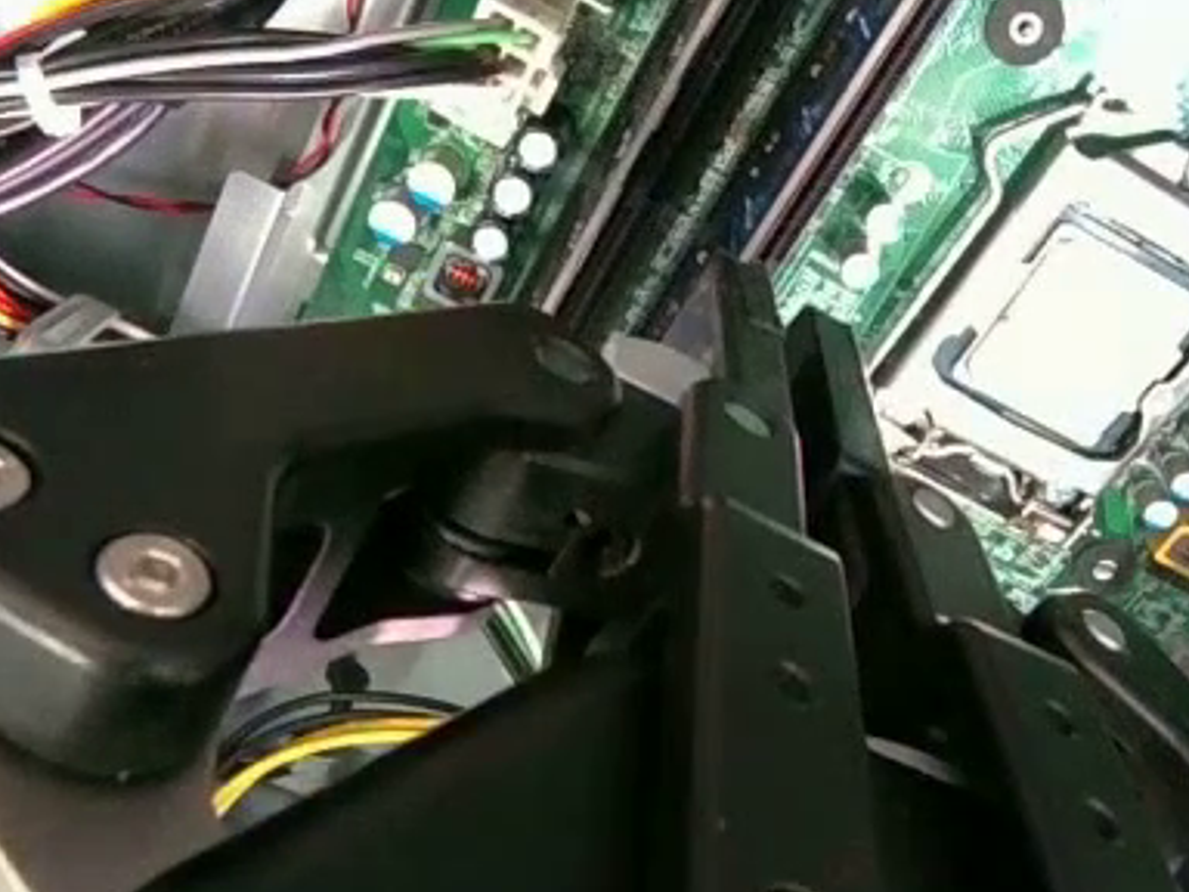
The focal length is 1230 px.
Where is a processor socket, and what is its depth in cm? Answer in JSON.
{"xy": [1103, 286], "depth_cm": 20.3}
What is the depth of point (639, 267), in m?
0.204
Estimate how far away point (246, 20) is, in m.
0.147
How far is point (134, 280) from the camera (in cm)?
23.2
